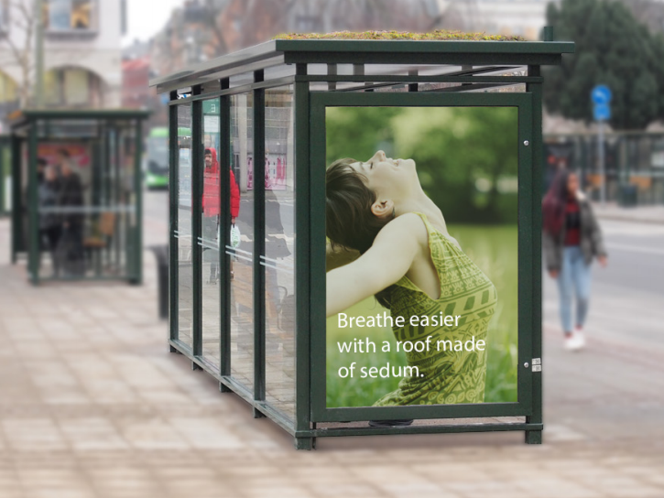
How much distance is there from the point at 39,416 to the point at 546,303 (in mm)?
10364

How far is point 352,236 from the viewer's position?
8.39 feet

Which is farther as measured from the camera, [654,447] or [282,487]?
[654,447]

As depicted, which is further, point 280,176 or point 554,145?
point 554,145

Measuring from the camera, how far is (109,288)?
18.3 m

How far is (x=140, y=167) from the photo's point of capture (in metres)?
17.5

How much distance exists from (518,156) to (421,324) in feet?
1.41

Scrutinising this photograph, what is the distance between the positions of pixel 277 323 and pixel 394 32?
2.27 feet

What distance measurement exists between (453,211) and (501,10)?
46.7 meters

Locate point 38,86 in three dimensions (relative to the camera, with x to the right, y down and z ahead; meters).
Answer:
(-5.72, -3.16, 24.17)

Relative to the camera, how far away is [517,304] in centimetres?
273

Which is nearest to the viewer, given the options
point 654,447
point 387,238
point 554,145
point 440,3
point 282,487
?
point 387,238

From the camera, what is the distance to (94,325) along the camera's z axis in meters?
14.2

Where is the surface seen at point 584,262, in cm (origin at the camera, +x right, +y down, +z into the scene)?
(244, 13, 1198)

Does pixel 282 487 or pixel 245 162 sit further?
pixel 282 487

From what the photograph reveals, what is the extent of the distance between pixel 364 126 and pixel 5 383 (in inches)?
306

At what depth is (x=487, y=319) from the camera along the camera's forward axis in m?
2.62

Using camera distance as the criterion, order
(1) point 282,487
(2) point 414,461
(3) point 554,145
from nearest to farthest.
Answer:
(2) point 414,461
(1) point 282,487
(3) point 554,145

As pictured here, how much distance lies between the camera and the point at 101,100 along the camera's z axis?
57648 millimetres

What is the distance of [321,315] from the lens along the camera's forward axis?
8.59ft

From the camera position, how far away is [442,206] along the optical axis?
8.53 ft

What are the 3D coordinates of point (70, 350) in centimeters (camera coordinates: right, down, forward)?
(-249, 96, 1182)

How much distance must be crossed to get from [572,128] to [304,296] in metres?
53.4
